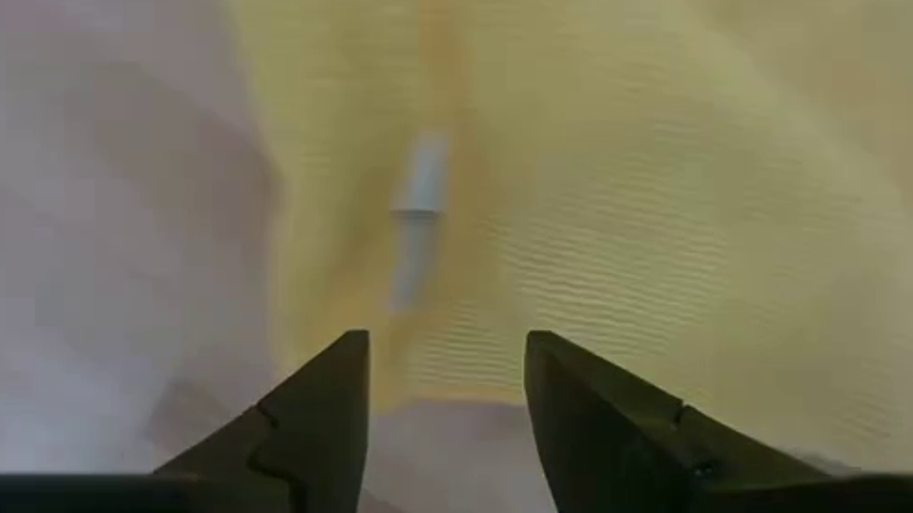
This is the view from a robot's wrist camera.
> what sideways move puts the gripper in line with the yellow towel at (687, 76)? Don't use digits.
Right by two inches.
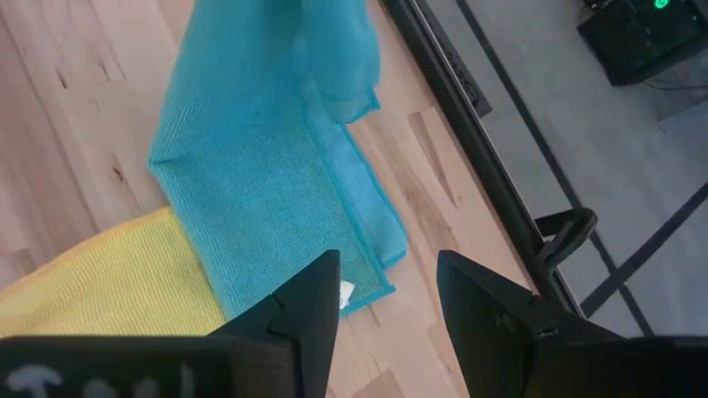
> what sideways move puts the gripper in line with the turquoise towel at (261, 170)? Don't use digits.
Left by three inches.
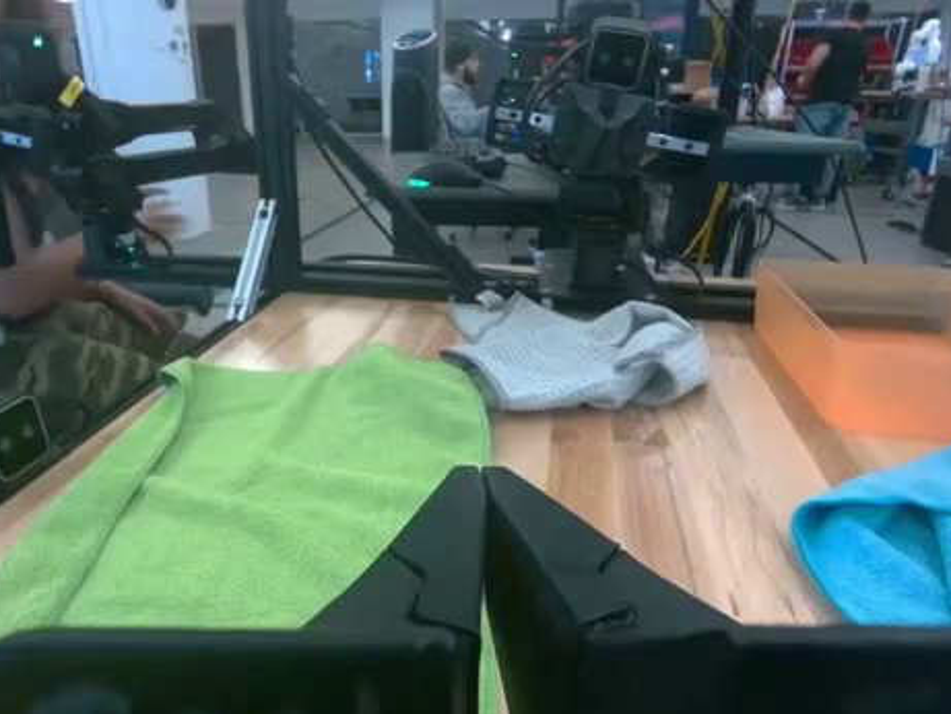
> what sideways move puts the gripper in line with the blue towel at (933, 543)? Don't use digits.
Right by ten inches.
